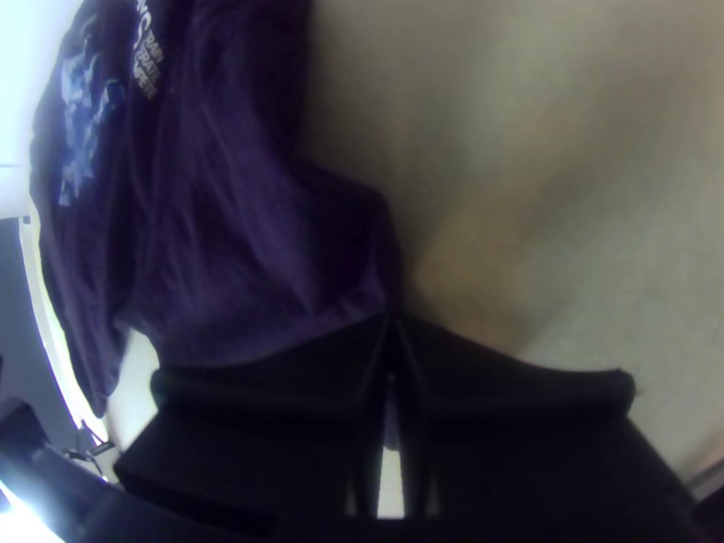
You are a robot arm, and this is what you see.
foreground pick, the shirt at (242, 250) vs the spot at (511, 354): The spot at (511, 354).
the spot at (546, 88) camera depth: 9 cm.
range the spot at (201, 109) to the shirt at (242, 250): 7 cm.
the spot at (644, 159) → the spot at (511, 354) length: 8 cm.
